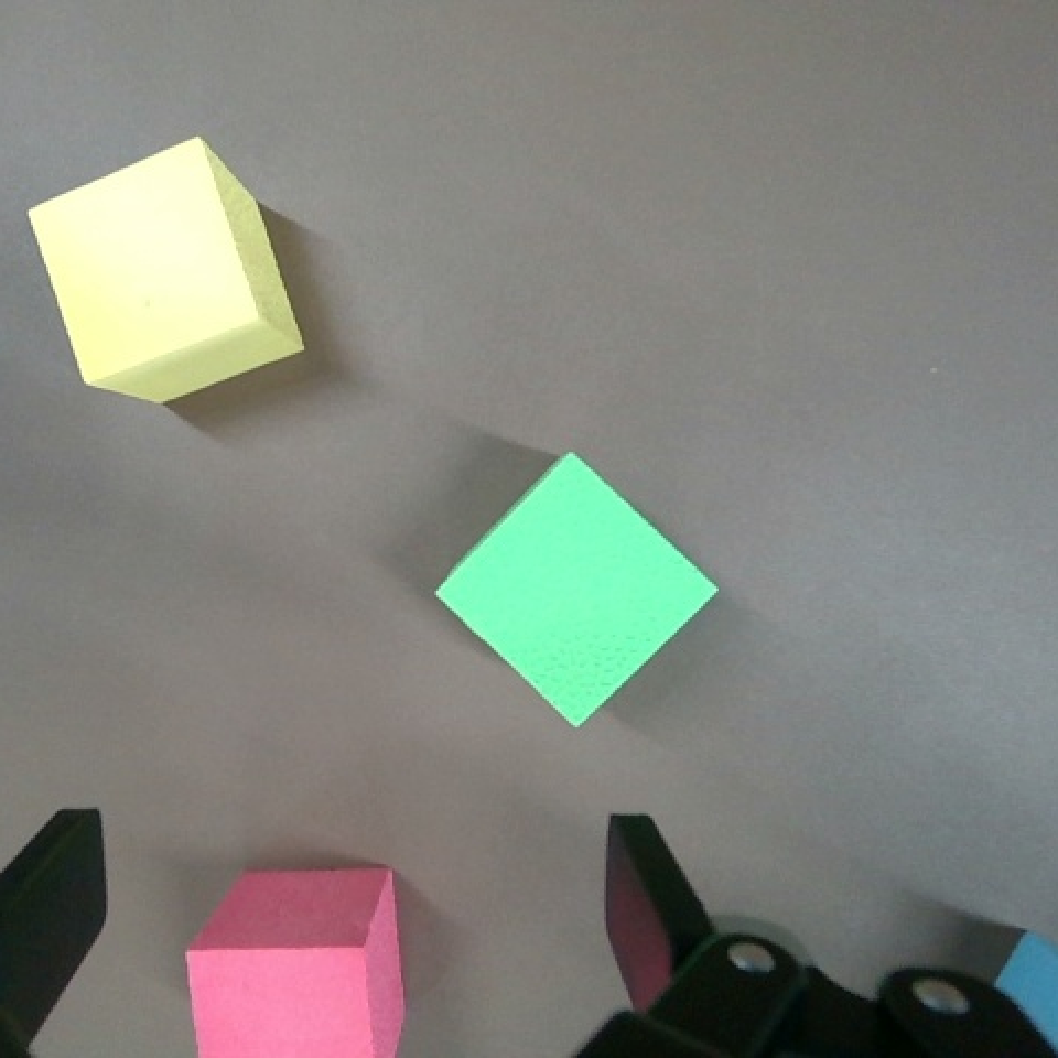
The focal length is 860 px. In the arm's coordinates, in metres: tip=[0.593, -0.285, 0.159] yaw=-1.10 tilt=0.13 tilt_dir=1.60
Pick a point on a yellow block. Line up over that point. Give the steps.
Yellow block: at (159, 254)
Going straight down, the gripper lands at: (434, 686)
Error right in the picture ≈ -0.079 m
Error up in the picture ≈ 0.150 m
Picture right, in the arm's axes = (cos(yaw), sin(yaw)) = (cos(-1.10), sin(-1.10)) = (0.454, -0.891)
Picture up, in the arm's axes = (-sin(yaw), cos(yaw)) = (0.891, 0.454)
Move = error right * picture right + error up * picture up = -0.079 * (0.454, -0.891) + 0.150 * (0.891, 0.454) = (0.098, 0.138) m
New position = tip + move = (0.593, -0.285) + (0.098, 0.138) = (0.691, -0.147) m
Distance to move = sqrt(0.098^2 + 0.138^2) = 0.169 m
Already lined up (within 0.02 m)? 0.169 >= 0.02, so no
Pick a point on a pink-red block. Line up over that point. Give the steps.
Pink-red block: at (296, 959)
Going straight down, the gripper lands at: (434, 686)
Error right in the picture ≈ -0.042 m
Error up in the picture ≈ -0.081 m
Picture right, in the arm's axes = (cos(yaw), sin(yaw)) = (cos(-1.10), sin(-1.10)) = (0.454, -0.891)
Picture up, in the arm's axes = (-sin(yaw), cos(yaw)) = (0.891, 0.454)
Move = error right * picture right + error up * picture up = -0.042 * (0.454, -0.891) + (-0.081) * (0.891, 0.454) = (-0.091, 0.001) m
New position = tip + move = (0.593, -0.285) + (-0.091, 0.001) = (0.502, -0.284) m
Distance to move = sqrt((-0.091)^2 + 0.001^2) = 0.091 m
Already lined up (within 0.02 m)? 0.091 >= 0.02, so no
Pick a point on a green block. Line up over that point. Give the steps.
Green block: at (574, 589)
Going straight down, the gripper lands at: (434, 686)
Error right in the picture ≈ 0.049 m
Error up in the picture ≈ 0.043 m
Picture right, in the arm's axes = (cos(yaw), sin(yaw)) = (cos(-1.10), sin(-1.10)) = (0.454, -0.891)
Picture up, in the arm's axes = (-sin(yaw), cos(yaw)) = (0.891, 0.454)
Move = error right * picture right + error up * picture up = 0.049 * (0.454, -0.891) + 0.043 * (0.891, 0.454) = (0.061, -0.024) m
New position = tip + move = (0.593, -0.285) + (0.061, -0.024) = (0.654, -0.309) m
Distance to move = sqrt(0.061^2 + (-0.024)^2) = 0.066 m
Already lined up (within 0.02 m)? 0.066 >= 0.02, so no
